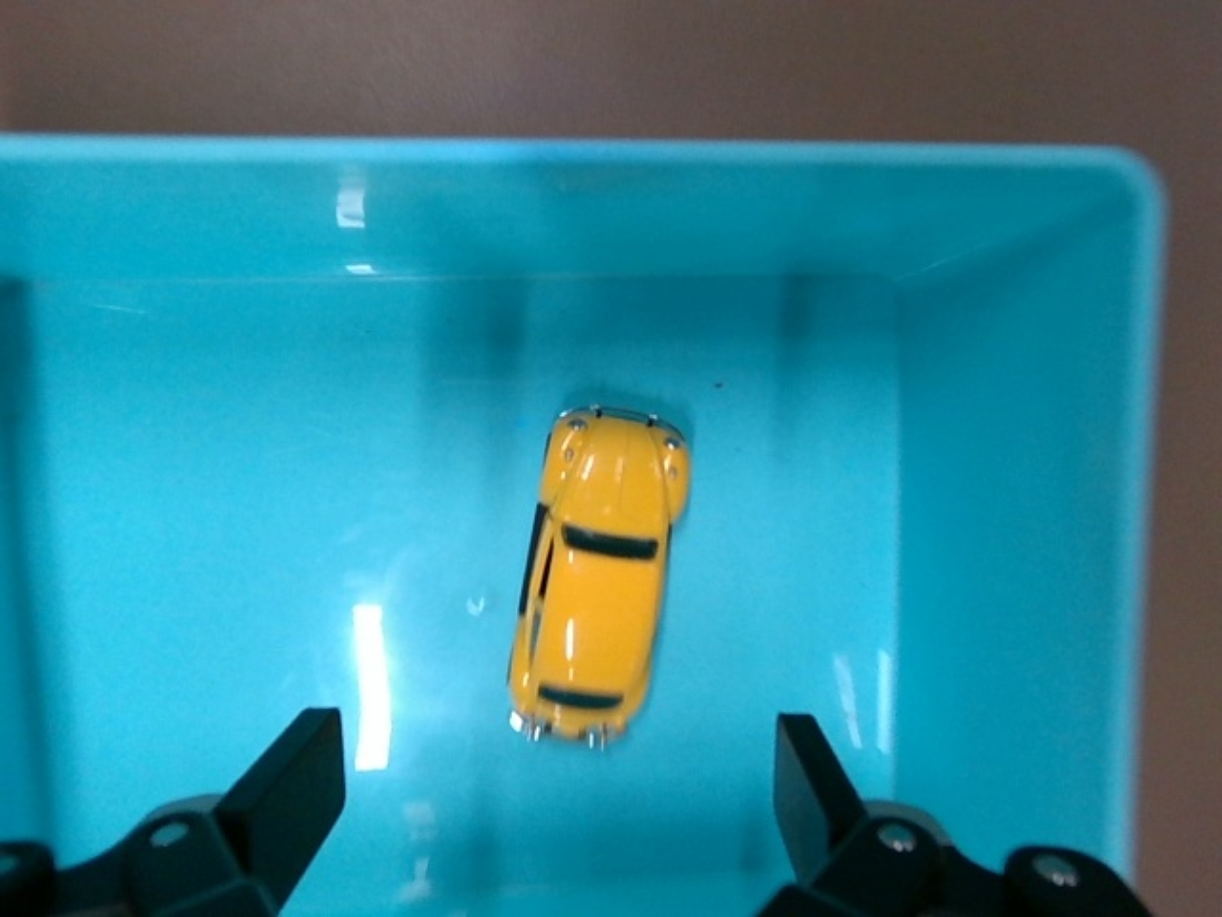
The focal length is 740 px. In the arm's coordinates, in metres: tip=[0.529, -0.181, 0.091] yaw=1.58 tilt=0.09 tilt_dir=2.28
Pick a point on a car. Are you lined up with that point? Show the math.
Car: pixel (598, 572)
Where the gripper would land: (564, 640)
Error right in the picture ≈ 0.011 m
Error up in the picture ≈ 0.021 m
Picture right, in the arm's axes = (cos(yaw), sin(yaw)) = (cos(1.58), sin(1.58)) = (-0.009, 1.000)
Picture up, in the arm's axes = (-sin(yaw), cos(yaw)) = (-1.000, -0.009)
Move = error right × picture right + error up × picture up = 0.011 × (-0.009, 1.000) + 0.021 × (-1.000, -0.009) = (-0.021, 0.011) m
New position = tip + move = (0.529, -0.181) + (-0.021, 0.011) = (0.508, -0.170) m
Distance to move = √((-0.021)² + 0.011²) = 0.024 m
Lined up (within 0.02 m)? 0.024 ≥ 0.02, so no
